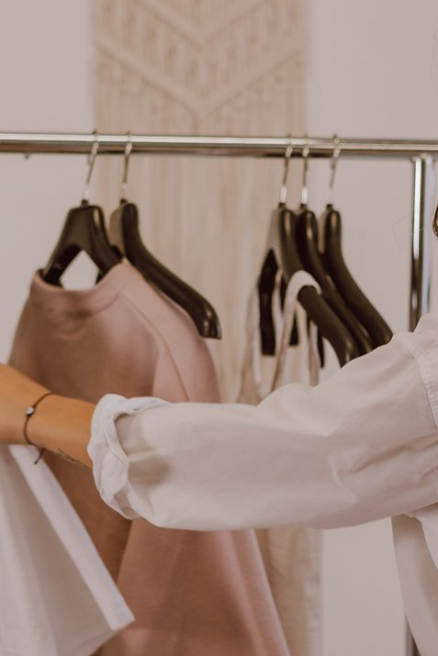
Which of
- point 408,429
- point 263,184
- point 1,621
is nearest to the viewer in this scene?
point 408,429

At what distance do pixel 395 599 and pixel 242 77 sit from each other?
1.07 metres

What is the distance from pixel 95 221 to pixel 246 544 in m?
0.40

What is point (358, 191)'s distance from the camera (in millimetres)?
2154

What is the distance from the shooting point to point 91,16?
211 centimetres

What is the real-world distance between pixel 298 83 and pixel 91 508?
3.61ft

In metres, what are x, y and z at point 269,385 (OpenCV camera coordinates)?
(0.06, 0.07, 1.37)

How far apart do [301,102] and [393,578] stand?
3.14ft

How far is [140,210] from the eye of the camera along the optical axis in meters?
2.09

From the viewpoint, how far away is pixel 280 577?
52.3 inches

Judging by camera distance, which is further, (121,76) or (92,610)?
(121,76)

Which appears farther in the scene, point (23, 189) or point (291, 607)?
point (23, 189)

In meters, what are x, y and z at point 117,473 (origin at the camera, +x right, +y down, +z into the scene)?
(-0.09, 0.13, 0.99)

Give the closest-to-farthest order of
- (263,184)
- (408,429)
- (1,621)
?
1. (408,429)
2. (1,621)
3. (263,184)

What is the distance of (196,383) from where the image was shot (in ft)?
3.98

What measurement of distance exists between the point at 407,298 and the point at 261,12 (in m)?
0.62

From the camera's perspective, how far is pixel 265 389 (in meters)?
1.37

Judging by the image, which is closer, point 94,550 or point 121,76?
point 94,550

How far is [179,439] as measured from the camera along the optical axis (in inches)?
38.0

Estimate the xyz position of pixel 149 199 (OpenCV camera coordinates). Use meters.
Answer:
(-0.13, -0.24, 2.07)

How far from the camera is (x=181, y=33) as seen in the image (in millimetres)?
2094

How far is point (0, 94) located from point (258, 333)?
996mm

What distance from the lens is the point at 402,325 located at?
7.19 ft
